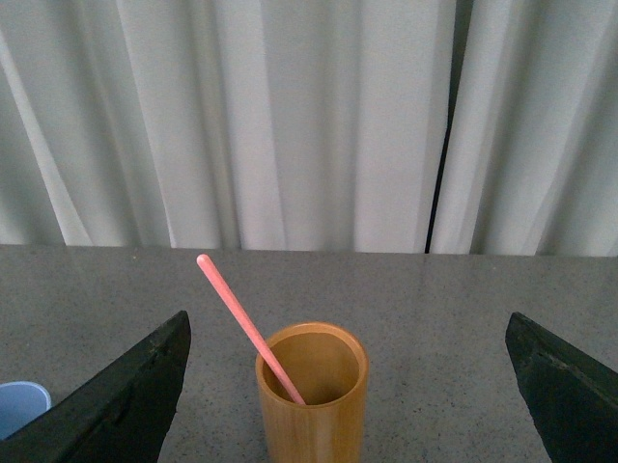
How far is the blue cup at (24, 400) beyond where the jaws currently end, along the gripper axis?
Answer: 4.5 in
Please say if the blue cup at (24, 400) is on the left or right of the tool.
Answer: left
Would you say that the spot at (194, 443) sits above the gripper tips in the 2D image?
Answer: no
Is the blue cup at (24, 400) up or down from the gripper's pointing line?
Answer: down
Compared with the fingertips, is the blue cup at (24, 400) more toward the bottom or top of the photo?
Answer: bottom
